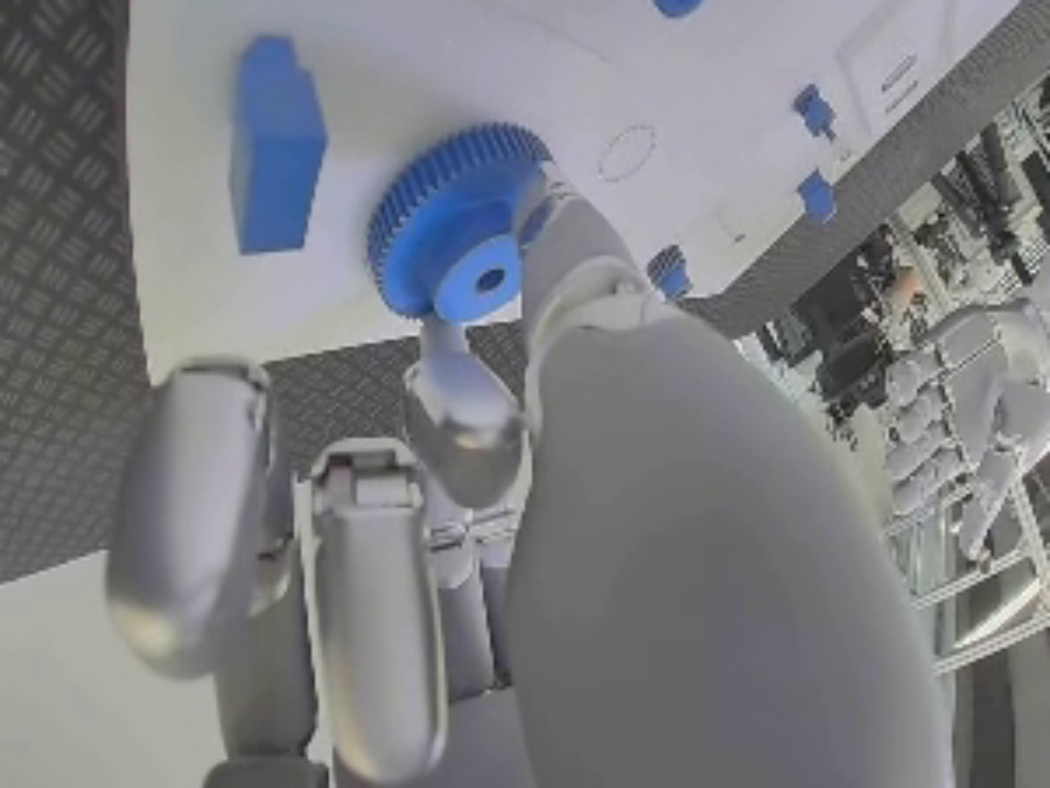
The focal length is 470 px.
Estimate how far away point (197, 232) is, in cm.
8.8
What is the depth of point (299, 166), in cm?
6.3
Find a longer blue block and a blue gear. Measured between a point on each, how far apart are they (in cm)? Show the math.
Longer blue block: pixel (278, 141), depth ≈ 5.7 cm
Blue gear: pixel (442, 243), depth ≈ 11.9 cm
Difference across the image ≈ 0.9 cm
Depth difference = 11.9 - 5.7 = 6.2 cm
Total distance = sqrt(difference across the image^2 + depth difference^2) = sqrt(0.9^2 + 6.2^2) = 6.3 cm
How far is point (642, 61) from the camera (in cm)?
12.0
